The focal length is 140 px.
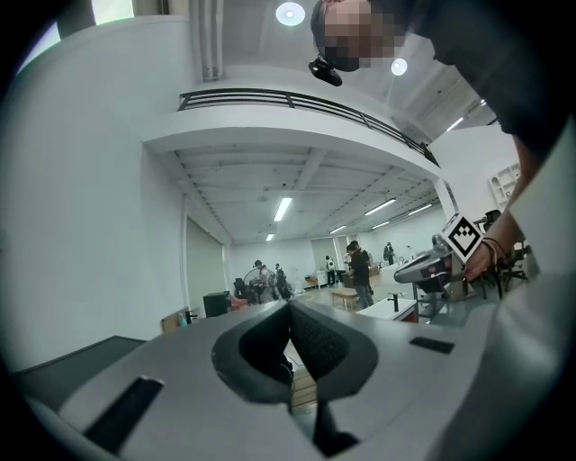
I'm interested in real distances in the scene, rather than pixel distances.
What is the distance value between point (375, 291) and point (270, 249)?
4391mm

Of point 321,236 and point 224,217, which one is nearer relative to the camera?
point 224,217

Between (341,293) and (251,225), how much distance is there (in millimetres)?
3733

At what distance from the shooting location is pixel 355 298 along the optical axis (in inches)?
132.24

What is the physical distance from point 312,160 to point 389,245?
4851 mm

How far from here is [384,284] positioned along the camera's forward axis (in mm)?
4642

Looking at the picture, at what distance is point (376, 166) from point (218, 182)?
316.0 cm

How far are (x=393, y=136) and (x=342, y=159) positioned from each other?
1.72m

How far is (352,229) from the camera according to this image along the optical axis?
510.9cm

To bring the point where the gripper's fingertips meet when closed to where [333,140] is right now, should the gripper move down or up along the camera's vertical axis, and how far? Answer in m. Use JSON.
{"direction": "up", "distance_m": 1.161}

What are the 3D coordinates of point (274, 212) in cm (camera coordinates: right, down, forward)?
(-37.8, -58.6, 389.7)

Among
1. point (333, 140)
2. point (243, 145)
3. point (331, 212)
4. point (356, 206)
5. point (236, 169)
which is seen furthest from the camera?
point (331, 212)

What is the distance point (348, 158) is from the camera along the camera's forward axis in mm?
2137

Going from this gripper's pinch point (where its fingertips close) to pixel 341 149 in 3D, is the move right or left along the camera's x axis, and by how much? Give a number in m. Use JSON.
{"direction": "right", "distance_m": 0.713}

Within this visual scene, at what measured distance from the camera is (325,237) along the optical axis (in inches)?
215.67

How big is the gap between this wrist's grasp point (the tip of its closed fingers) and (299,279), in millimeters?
5273

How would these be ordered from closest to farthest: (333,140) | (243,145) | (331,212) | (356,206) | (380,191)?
(333,140)
(243,145)
(380,191)
(356,206)
(331,212)

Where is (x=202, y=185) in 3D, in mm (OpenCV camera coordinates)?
(-1564, -870, 2190)

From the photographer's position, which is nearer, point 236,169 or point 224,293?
point 236,169

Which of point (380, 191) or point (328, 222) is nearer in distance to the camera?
point (380, 191)

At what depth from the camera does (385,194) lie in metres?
3.50

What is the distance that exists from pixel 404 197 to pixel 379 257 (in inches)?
97.82

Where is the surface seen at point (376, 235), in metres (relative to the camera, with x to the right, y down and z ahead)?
(3.776, 0.138, 5.118)

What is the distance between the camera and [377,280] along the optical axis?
4.82 m

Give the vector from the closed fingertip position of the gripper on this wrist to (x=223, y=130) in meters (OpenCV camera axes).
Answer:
(-0.629, -1.056, 0.965)

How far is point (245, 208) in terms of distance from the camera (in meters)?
3.41

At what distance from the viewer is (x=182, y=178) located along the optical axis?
1661mm
